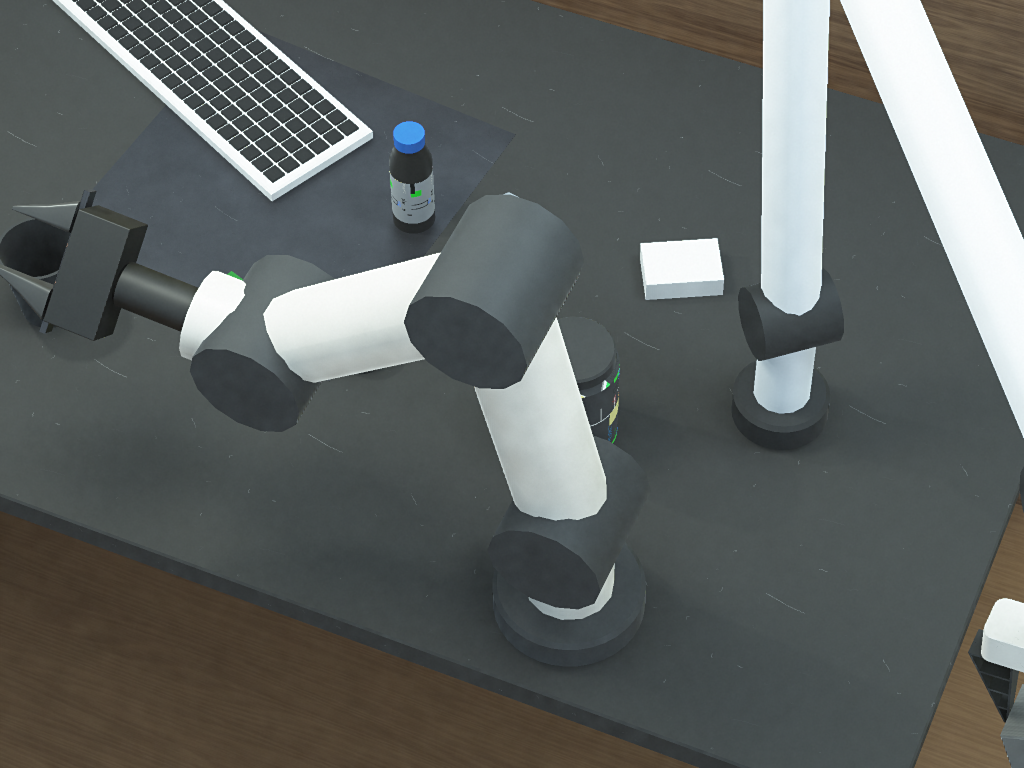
- the keyboard at (x=227, y=85) depth value: 2.7 metres
- the box at (x=681, y=269) depth estimate: 2.5 metres
- the spot at (x=133, y=69) depth (from camera): 2.7 metres
- distance from camera to the bottle at (x=411, y=179): 2.5 metres
- the spot at (x=782, y=230) distance from lens: 2.3 metres
- the spot at (x=572, y=299) depth from viewpoint: 2.6 metres
